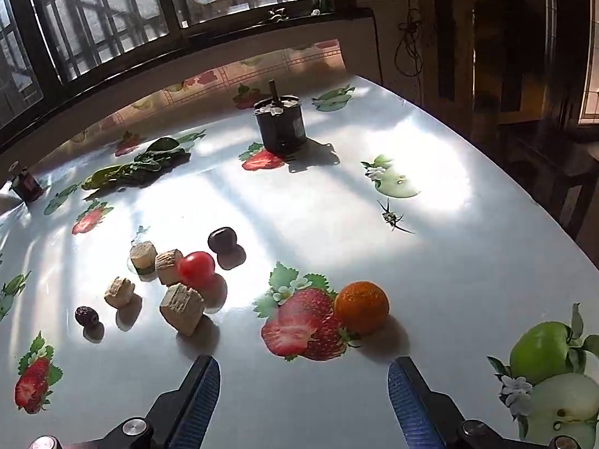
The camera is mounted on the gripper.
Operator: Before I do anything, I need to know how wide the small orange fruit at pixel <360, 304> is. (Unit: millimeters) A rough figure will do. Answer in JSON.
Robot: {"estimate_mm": 32}
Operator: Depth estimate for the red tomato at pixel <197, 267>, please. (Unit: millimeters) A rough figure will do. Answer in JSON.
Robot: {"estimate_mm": 248}
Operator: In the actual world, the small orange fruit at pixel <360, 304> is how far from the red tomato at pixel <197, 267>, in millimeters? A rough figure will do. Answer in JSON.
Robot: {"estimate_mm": 129}
